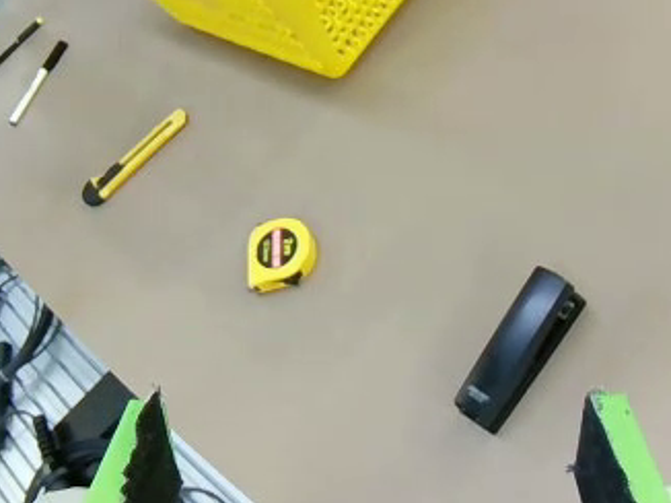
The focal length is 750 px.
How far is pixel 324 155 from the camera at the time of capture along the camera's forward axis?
691mm

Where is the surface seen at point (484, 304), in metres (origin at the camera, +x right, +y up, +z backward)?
(0.114, -0.041, -0.564)

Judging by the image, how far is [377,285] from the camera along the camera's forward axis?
1.993 ft

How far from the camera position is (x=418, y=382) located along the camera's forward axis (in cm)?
55.6

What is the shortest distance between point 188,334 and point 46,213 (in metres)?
0.28

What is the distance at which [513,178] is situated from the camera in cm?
60.2

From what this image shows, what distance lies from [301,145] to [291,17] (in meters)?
0.13

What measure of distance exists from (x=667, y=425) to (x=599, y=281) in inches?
4.78

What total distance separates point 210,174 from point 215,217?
0.05 m

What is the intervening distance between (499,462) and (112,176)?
0.51 meters

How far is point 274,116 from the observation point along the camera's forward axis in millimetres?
738

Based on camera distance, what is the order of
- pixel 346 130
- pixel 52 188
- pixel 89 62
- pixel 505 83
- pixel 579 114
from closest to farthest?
pixel 579 114 < pixel 505 83 < pixel 346 130 < pixel 52 188 < pixel 89 62

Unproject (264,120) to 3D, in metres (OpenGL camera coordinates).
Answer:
(-0.072, 0.131, -0.742)

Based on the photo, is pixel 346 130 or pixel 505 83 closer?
pixel 505 83

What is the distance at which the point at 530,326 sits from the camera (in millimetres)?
491

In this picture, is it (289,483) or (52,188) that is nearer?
(289,483)

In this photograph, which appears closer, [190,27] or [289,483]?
[289,483]

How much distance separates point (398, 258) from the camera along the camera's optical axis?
61.2 cm

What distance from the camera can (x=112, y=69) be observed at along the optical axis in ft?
2.92

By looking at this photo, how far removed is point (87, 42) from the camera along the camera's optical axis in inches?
37.13

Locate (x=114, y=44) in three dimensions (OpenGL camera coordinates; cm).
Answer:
(-28.9, 26.3, -91.4)

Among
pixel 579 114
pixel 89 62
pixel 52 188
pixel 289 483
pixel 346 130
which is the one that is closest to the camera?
pixel 289 483

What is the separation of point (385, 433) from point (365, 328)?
0.09 m
